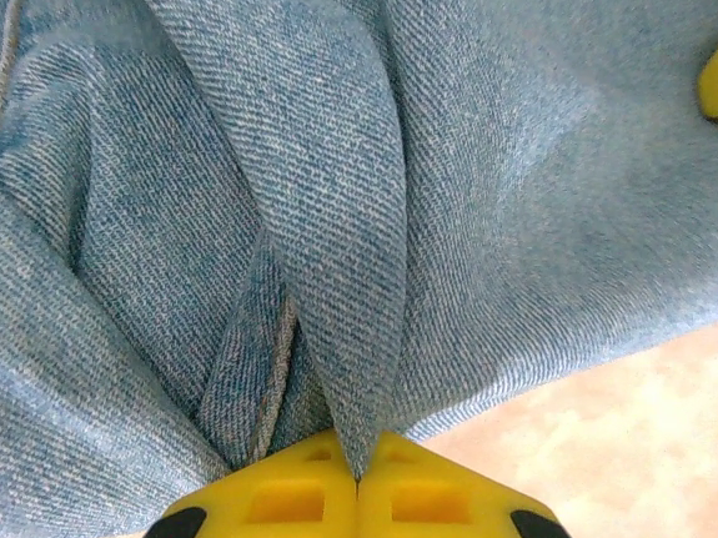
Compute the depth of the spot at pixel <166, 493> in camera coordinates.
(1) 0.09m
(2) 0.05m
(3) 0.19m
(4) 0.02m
1
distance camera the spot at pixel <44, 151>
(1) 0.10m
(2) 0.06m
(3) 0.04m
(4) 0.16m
1
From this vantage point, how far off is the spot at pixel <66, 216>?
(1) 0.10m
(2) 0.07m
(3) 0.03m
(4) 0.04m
1
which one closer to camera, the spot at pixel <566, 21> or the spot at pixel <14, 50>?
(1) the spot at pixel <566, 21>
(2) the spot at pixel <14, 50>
2
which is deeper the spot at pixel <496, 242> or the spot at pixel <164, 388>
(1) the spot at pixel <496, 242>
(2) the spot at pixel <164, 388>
1
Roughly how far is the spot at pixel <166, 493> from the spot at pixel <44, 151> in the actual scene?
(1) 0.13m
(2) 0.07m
2
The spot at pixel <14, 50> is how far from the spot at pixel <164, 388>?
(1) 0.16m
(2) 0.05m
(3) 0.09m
3
